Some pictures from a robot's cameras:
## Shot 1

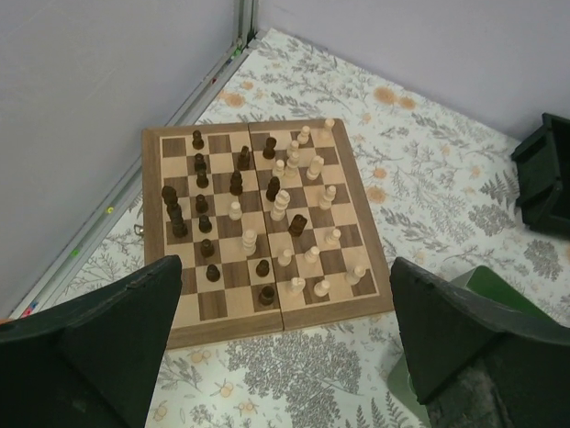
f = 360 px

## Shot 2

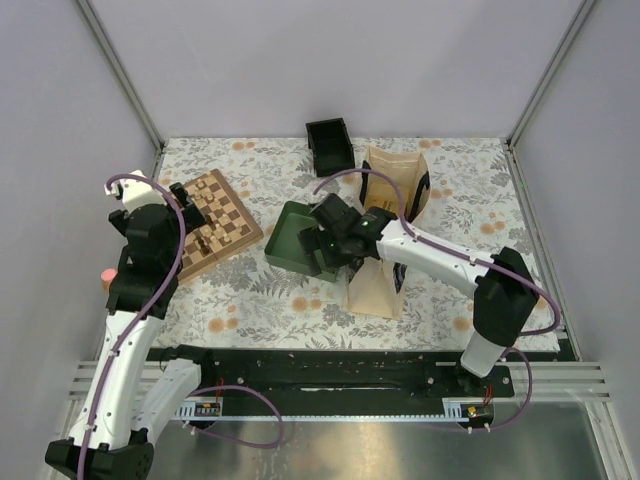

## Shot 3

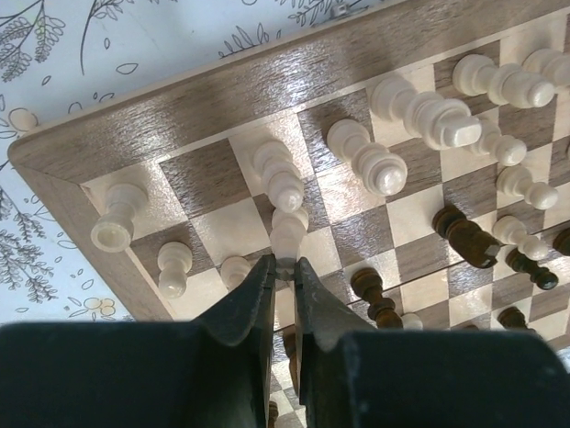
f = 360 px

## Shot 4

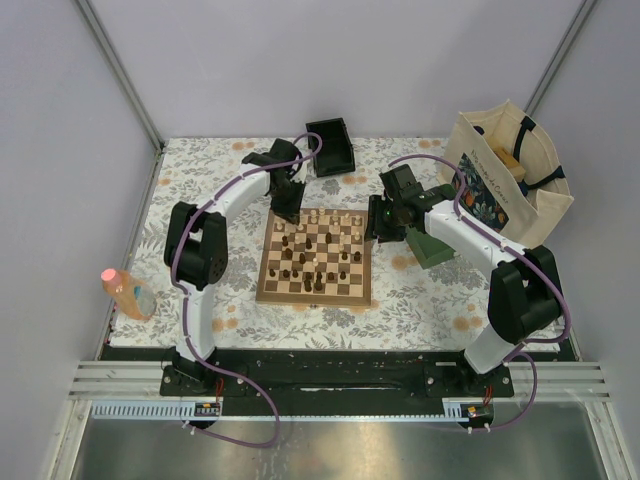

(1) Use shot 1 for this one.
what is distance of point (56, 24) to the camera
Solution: ~31.2 centimeters.
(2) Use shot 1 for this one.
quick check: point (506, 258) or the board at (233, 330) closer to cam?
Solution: The board at (233, 330).
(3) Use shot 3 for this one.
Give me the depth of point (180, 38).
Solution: ~15.0 centimeters.
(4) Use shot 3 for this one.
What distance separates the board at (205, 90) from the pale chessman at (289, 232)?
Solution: ~6.7 centimeters.
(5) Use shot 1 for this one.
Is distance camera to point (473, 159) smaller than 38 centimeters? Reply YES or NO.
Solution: NO.
